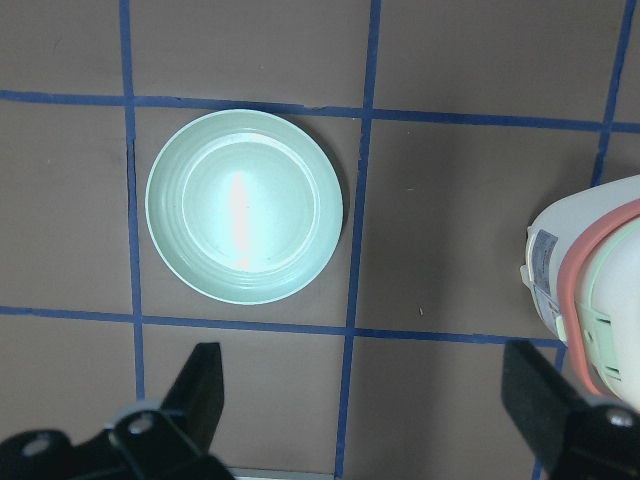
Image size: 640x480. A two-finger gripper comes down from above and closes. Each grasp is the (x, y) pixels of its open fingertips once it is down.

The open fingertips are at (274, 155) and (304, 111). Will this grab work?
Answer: Yes

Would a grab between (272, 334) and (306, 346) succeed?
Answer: No

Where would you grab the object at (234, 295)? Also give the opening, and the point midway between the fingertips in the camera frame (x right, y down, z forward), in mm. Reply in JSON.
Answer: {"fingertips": [[190, 112], [212, 150]], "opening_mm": 43, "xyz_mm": [-126, -110, 475]}

